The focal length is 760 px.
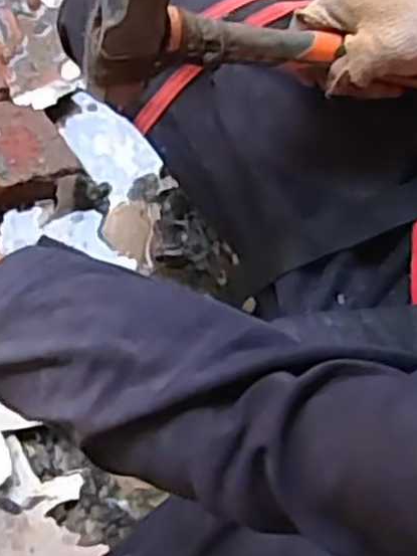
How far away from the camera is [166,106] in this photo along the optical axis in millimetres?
575

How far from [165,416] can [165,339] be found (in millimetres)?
35

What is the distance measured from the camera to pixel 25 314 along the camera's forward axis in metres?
0.323

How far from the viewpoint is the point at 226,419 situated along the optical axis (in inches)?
12.49

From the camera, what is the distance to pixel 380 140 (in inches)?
22.07

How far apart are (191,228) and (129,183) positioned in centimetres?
9.5

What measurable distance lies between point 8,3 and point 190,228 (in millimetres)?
370

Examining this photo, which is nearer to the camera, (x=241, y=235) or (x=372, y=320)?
(x=372, y=320)

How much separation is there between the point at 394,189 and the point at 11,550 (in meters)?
0.456

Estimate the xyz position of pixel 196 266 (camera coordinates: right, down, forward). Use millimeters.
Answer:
(-13, -13, 794)

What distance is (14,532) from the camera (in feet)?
2.309

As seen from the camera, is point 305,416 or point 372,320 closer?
point 305,416

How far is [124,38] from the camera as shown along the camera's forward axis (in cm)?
43.7

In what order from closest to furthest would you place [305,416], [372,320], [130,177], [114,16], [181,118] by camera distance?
[305,416] → [114,16] → [372,320] → [181,118] → [130,177]

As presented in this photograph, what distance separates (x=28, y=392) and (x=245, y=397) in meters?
0.089

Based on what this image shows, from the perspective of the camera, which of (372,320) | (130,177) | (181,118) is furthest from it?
(130,177)

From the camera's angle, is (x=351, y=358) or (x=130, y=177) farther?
(x=130, y=177)

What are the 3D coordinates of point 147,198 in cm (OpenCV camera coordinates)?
(-6.6, -8.6, 81.4)

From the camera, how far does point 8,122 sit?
0.801 meters

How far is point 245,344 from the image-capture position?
0.341m

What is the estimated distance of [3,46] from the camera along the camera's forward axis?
0.862 metres

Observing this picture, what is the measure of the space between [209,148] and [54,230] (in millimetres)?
276

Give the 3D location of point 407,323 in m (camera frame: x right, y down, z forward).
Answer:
(0.126, 0.027, 0.496)
